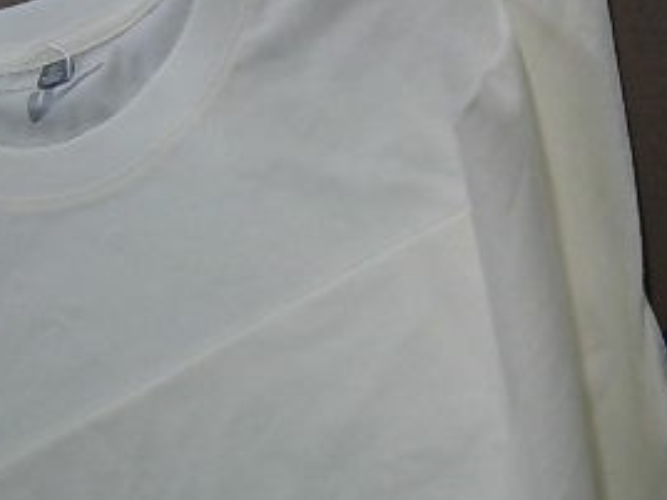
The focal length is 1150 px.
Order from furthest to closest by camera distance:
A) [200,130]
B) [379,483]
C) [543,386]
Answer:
[200,130]
[379,483]
[543,386]

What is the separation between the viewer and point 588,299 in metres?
0.37

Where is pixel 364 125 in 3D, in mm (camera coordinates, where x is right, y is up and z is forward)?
(11, 45, 413)

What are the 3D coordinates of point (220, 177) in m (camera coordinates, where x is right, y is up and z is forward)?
(-0.042, 0.027, 0.440)

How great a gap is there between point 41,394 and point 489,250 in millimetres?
197

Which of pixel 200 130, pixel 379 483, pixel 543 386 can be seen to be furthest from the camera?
pixel 200 130

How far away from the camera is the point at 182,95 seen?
1.474ft

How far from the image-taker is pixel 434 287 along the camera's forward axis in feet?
1.31

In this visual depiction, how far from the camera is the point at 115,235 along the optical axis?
18.20 inches

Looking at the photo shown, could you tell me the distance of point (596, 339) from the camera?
0.37 meters

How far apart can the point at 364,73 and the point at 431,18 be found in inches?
1.26

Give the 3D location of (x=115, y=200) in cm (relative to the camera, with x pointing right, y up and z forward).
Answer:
(-8.4, 2.0, 46.3)

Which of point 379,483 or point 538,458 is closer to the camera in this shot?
point 538,458

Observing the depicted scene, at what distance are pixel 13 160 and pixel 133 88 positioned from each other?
0.06 m

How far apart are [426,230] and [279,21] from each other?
99 mm

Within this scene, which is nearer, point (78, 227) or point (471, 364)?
point (471, 364)

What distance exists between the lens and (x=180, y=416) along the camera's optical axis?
17.50 inches

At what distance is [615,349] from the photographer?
36.3 cm

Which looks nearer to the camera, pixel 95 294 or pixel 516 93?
pixel 516 93

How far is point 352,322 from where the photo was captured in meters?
0.41

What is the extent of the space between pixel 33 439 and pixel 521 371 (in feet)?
0.68

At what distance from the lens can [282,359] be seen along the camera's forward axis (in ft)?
1.40

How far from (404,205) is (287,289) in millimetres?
55
